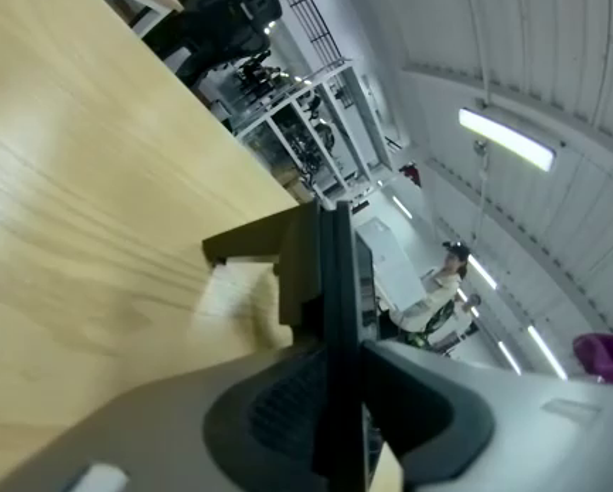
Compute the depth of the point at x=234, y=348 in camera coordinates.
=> About 0.13 metres.
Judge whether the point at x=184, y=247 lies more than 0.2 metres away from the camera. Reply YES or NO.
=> NO.
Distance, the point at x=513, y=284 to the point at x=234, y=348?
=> About 4.87 metres.
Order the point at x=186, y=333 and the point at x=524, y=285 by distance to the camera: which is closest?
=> The point at x=186, y=333.
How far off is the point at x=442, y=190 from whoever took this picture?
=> About 3.70 metres.
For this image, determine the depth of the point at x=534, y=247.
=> About 1.96 metres.
